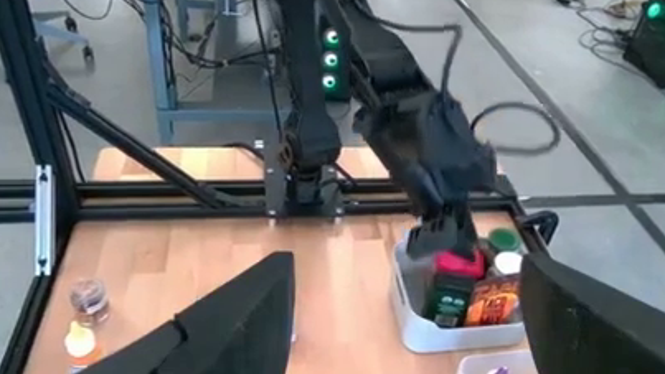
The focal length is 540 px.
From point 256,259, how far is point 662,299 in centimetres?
180.6

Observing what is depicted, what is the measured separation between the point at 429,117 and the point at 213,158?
1.858ft

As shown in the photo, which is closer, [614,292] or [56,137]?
[614,292]

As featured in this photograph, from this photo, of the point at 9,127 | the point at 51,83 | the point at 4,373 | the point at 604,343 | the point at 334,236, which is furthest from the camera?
the point at 9,127

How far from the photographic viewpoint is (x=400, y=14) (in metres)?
3.839

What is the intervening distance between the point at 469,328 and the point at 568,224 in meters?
1.770

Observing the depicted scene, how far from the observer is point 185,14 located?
3.013 meters

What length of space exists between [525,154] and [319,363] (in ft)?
7.264

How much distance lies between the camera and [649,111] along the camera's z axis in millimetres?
3088

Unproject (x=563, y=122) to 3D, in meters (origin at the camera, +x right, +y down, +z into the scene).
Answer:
(1.281, -0.356, 2.891)

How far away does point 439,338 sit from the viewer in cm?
68.5

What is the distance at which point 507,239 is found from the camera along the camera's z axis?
72.7 cm

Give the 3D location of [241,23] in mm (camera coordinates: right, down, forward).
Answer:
(-495, -901, 2982)

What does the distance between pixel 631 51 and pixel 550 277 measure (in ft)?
13.695

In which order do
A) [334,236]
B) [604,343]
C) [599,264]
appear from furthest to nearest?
[599,264] → [334,236] → [604,343]

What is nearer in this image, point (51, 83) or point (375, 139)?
point (375, 139)

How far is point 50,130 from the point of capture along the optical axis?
0.740 m

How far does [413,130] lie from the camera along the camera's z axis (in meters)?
0.528

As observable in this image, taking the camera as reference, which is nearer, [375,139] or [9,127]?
[375,139]

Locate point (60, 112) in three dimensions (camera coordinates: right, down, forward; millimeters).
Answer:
(-369, -101, 747)

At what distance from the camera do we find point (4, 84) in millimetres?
2577

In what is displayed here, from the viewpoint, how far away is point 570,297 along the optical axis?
0.083m

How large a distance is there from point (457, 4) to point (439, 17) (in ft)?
1.194
